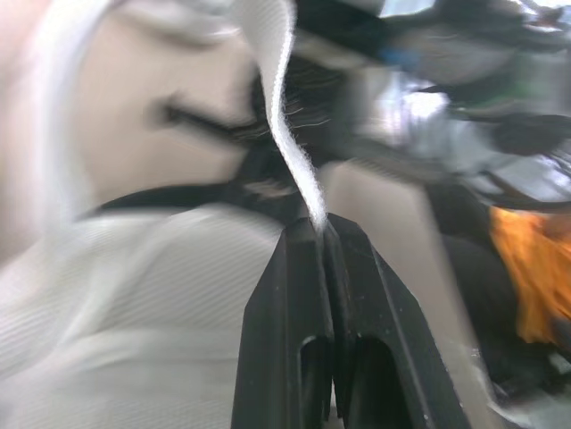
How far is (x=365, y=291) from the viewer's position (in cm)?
6.3

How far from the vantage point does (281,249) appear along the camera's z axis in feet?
0.241

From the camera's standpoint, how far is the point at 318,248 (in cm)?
7.4

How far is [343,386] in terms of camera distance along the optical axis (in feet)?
0.201

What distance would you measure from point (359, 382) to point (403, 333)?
0.036 ft

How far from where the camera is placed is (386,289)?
0.065m

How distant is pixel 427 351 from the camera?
57mm

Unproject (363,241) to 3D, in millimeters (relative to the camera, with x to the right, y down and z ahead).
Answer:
(16, 6, 74)

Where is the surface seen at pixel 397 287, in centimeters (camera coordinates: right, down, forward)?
(2.1, 1.4, 6.6)

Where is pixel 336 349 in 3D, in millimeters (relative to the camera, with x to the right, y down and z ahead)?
(8, 23, 60)

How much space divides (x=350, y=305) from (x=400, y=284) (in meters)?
0.012

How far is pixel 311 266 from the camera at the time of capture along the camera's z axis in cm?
6.9

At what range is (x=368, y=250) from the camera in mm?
72

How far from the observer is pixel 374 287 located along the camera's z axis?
0.212ft
